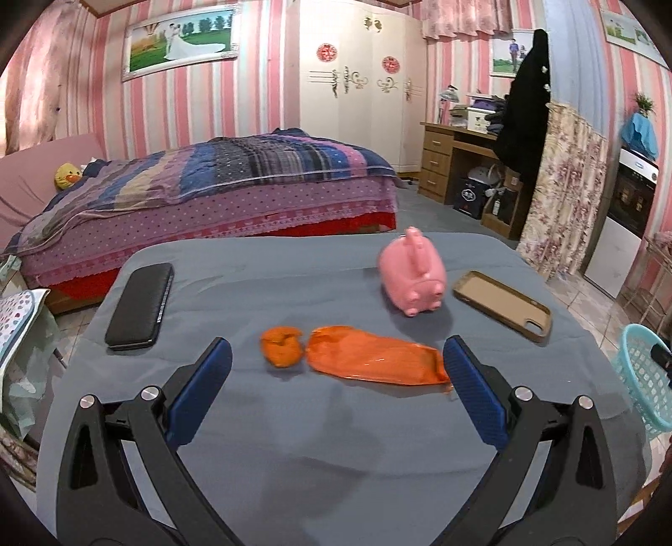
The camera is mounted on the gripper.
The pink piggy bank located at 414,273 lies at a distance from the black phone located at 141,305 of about 0.336m.
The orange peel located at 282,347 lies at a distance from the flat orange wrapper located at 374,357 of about 0.088m.
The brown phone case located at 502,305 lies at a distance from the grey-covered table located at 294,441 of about 0.302m.
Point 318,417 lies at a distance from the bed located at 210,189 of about 0.977m.
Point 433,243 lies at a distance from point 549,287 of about 0.230m.
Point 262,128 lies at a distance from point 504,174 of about 2.516m.
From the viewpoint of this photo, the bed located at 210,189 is 0.919m away.
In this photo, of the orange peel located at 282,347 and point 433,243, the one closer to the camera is the orange peel located at 282,347.
